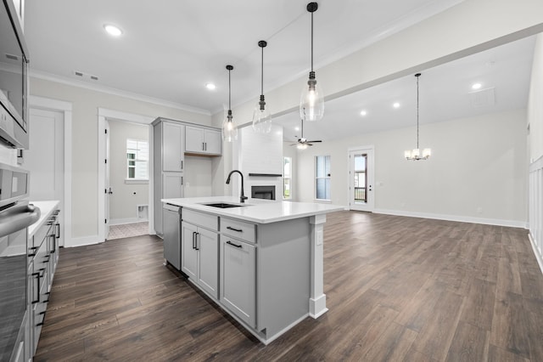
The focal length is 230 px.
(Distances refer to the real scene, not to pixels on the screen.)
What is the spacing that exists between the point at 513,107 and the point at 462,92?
151 centimetres

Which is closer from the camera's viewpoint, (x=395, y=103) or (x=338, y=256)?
(x=338, y=256)

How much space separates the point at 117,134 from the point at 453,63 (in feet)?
25.0

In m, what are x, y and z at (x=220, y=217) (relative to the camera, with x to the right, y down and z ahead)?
(-0.45, 0.32, 2.02)

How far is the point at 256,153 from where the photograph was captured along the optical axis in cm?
630

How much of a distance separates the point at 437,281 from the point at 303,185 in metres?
7.81

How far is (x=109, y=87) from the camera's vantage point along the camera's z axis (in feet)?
14.2

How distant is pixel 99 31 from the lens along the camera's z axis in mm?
2709

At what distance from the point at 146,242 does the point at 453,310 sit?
4586mm

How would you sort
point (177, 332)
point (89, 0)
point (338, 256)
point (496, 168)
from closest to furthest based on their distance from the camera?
point (177, 332), point (89, 0), point (338, 256), point (496, 168)

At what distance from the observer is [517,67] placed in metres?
4.27

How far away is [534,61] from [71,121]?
8.03 meters

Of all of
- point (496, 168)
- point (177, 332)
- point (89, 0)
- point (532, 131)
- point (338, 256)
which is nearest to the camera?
point (177, 332)

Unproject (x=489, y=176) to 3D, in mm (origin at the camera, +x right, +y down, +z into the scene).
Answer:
(5626, -120, 5914)

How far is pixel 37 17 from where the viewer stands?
97.3 inches

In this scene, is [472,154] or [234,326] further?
[472,154]

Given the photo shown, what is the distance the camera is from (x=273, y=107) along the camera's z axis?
13.6 ft

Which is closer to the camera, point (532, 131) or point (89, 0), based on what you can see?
point (89, 0)

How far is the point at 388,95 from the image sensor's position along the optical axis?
561 cm

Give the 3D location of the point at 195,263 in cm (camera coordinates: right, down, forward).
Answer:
(-80, 87, 241)

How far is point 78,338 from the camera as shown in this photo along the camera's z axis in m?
1.71

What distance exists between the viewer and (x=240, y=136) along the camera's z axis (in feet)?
18.9

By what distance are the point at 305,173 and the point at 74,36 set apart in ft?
28.2
